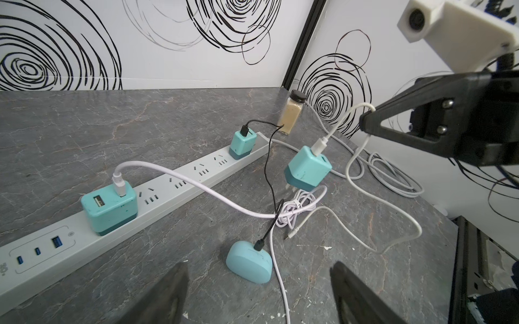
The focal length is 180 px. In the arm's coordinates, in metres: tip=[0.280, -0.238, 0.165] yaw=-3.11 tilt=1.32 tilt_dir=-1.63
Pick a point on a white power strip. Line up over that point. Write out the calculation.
White power strip: pixel (168, 202)
Where the gripper would land: below the image
Offset right in the image ~ -0.081 m
Offset up in the image ~ 0.115 m
Image right, in the arm's axes = (cos(yaw), sin(yaw)) = (cos(-3.11), sin(-3.11)) = (-1.000, -0.032)
Image up, in the arm's axes = (-sin(yaw), cos(yaw)) = (0.032, -1.000)
Move = offset right * image right + offset up * image up = -0.081 * (-1.000, -0.032) + 0.115 * (0.032, -1.000) = (0.085, -0.112) m
Goal = tip + move = (0.280, -0.238) + (0.085, -0.112) = (0.365, -0.350) m
Length of the move = sqrt(0.085**2 + (-0.112)**2) = 0.141 m
Lined up to begin with (within 0.02 m)? 0.141 >= 0.02, so no
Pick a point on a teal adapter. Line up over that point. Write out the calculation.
Teal adapter: pixel (242, 142)
Where the gripper would land: below the image
Offset right in the image ~ 0.003 m
Offset up in the image ~ 0.218 m
Image right, in the arm's axes = (cos(yaw), sin(yaw)) = (cos(-3.11), sin(-3.11)) = (-1.000, -0.032)
Image up, in the arm's axes = (-sin(yaw), cos(yaw)) = (0.032, -1.000)
Move = offset right * image right + offset up * image up = 0.003 * (-1.000, -0.032) + 0.218 * (0.032, -1.000) = (0.004, -0.218) m
Goal = tip + move = (0.280, -0.238) + (0.004, -0.218) = (0.284, -0.456) m
Length of the move = sqrt(0.004**2 + (-0.218)**2) = 0.218 m
Lined up to begin with (within 0.02 m)? 0.218 >= 0.02, so no
